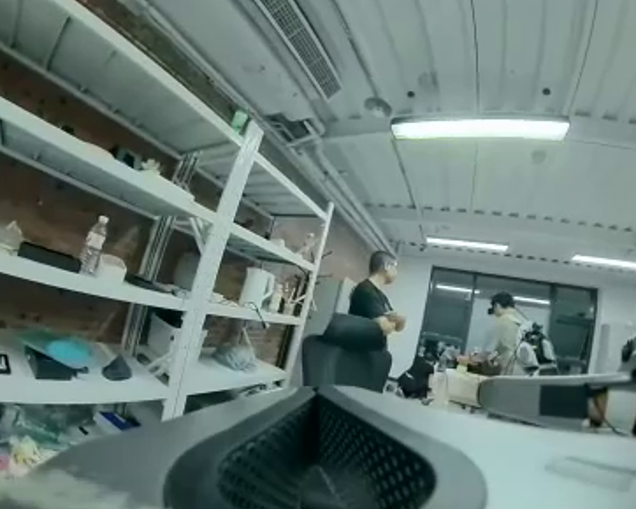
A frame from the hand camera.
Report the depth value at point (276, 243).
Looks like 66.7 inches.

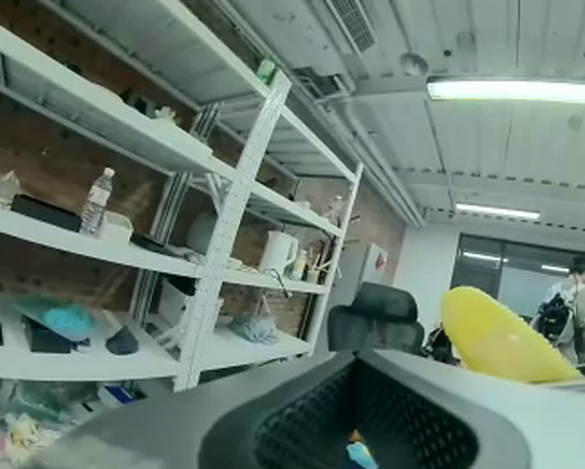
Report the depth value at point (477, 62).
Looks like 54.8 inches.

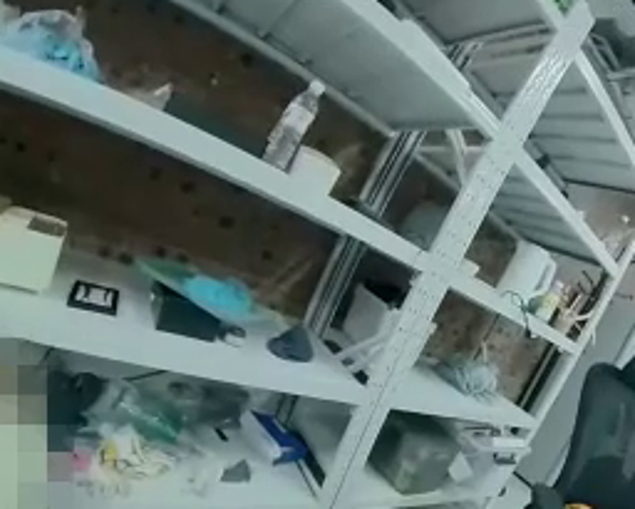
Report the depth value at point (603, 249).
Looks like 48.0 inches.

